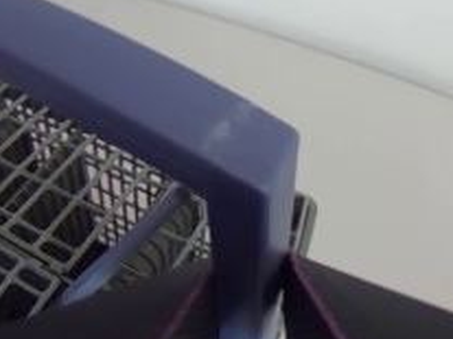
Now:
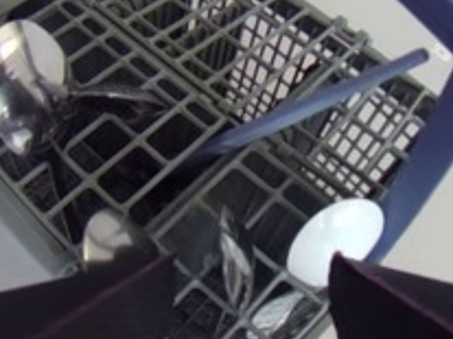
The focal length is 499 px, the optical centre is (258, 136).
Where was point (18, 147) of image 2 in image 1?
moved
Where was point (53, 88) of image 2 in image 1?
moved
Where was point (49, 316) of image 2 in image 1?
on the gripper
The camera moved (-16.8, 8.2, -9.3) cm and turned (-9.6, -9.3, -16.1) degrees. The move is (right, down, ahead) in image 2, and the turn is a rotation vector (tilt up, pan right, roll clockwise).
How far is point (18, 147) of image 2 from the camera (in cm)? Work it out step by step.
Match in image 1: it moved, so can't triangulate
Depth by eye ≈ 13.6 cm
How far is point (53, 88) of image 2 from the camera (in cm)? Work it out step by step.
Match in image 1: it moved, so can't triangulate
Depth by eye ≈ 13.9 cm
